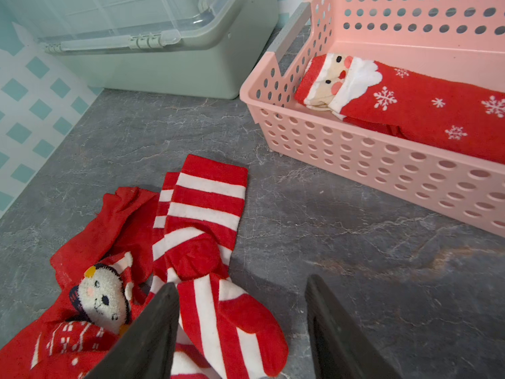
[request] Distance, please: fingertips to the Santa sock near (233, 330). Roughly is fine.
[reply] 11 centimetres
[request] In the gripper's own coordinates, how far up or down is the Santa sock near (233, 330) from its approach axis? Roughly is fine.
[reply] down 10 centimetres
